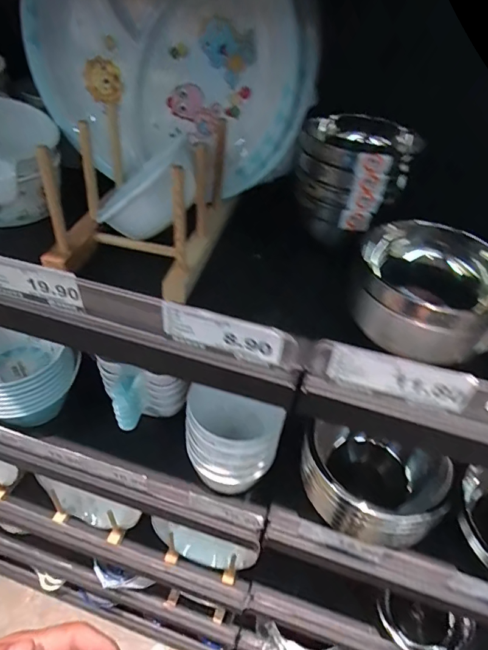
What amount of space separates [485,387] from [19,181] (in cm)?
42.5

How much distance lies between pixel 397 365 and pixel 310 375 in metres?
0.063

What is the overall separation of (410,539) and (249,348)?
0.941 ft

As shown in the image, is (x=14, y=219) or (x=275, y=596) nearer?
(x=14, y=219)

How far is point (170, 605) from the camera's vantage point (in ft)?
3.100

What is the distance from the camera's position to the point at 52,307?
358 mm

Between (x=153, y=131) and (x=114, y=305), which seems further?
(x=153, y=131)

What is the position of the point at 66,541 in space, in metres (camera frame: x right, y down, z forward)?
(-0.328, 0.401, 0.803)

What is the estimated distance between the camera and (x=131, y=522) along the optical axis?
0.777 m

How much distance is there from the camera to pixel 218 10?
362 mm

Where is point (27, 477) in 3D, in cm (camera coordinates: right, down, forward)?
(-40.8, 28.8, 81.9)

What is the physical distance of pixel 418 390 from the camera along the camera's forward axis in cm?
30.0

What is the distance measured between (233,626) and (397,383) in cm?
87.6

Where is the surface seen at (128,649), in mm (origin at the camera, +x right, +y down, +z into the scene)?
(-316, 892, 1192)

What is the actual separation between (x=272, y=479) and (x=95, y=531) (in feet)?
1.426

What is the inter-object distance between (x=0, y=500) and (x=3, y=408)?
1.240 ft

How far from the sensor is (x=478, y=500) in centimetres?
52.3

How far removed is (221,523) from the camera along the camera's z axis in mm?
533

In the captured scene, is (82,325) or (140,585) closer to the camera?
(82,325)

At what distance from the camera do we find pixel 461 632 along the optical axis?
643 millimetres

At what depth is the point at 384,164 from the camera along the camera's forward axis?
0.356 m

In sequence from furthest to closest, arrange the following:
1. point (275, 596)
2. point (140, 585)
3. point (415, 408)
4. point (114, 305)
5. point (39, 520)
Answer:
point (140, 585), point (39, 520), point (275, 596), point (114, 305), point (415, 408)

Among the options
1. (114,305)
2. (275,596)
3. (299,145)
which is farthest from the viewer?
(275,596)
